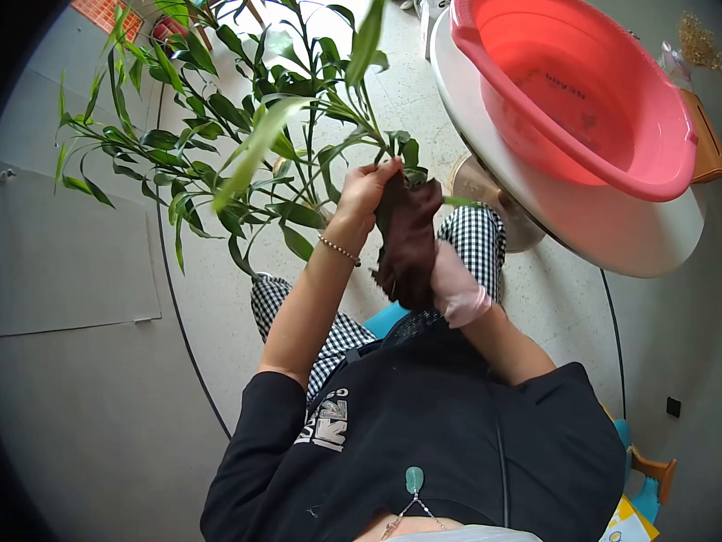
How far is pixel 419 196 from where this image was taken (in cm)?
35.8

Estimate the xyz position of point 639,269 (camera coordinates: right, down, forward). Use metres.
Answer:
(0.428, -0.006, 0.266)

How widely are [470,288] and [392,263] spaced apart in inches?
3.75

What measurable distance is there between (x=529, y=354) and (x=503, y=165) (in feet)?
0.807

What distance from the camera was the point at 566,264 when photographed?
93.6 centimetres

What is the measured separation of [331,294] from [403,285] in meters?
0.086

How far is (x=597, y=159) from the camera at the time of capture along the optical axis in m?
0.145

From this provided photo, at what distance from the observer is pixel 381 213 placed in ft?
1.146

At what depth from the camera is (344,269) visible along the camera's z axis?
33.4cm

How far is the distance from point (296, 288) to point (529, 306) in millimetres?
998

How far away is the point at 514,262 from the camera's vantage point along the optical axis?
3.232 ft

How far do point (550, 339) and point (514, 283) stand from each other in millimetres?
302

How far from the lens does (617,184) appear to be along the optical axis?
14.2cm

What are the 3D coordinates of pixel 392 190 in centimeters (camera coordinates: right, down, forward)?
(4.0, -10.3, 34.5)

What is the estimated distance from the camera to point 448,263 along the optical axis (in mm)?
305

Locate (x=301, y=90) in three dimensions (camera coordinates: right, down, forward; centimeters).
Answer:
(-13.2, -36.4, 46.9)

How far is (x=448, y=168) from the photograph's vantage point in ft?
3.465
